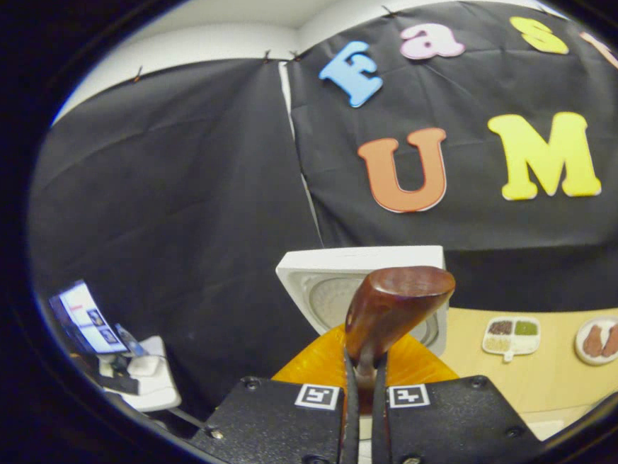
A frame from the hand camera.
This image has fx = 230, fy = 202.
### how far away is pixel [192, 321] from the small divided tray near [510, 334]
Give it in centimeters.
124.0

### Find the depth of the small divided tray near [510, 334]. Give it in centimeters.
33.7

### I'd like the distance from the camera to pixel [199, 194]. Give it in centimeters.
93.2

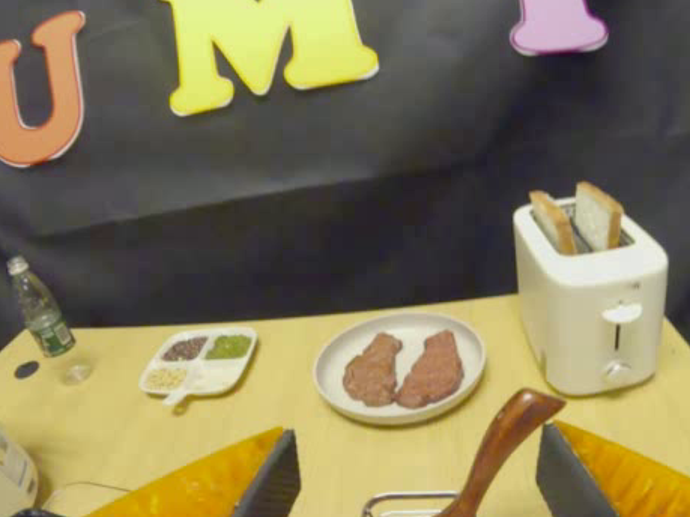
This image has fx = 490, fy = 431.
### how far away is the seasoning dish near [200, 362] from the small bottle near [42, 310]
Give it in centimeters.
24.5

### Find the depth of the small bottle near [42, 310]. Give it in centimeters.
57.8

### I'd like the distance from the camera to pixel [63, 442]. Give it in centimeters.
50.2

